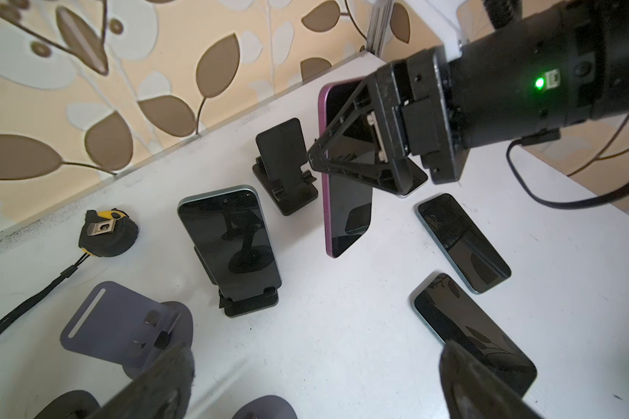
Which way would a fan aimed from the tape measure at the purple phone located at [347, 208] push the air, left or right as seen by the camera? Right
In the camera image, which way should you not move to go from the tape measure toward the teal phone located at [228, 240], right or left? Left
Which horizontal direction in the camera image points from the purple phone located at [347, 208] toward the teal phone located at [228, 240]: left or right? Left
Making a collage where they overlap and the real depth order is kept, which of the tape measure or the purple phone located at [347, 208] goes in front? The purple phone
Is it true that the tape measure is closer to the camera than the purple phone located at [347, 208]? No
